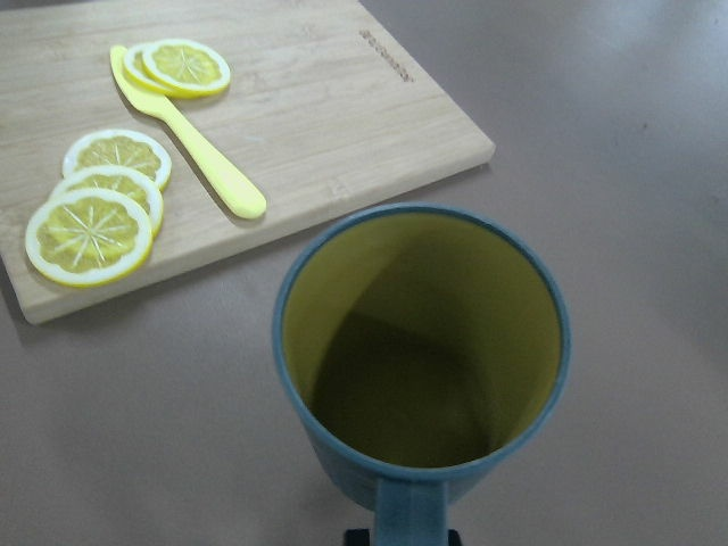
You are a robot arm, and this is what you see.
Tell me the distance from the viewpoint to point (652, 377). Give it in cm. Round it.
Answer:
34 cm
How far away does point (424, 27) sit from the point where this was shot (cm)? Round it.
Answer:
51 cm
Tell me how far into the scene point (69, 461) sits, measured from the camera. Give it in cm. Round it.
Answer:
23 cm
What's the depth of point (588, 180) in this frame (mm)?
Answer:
437 mm
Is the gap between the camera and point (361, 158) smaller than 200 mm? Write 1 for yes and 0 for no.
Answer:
0
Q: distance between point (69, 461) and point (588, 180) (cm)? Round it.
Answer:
41 cm
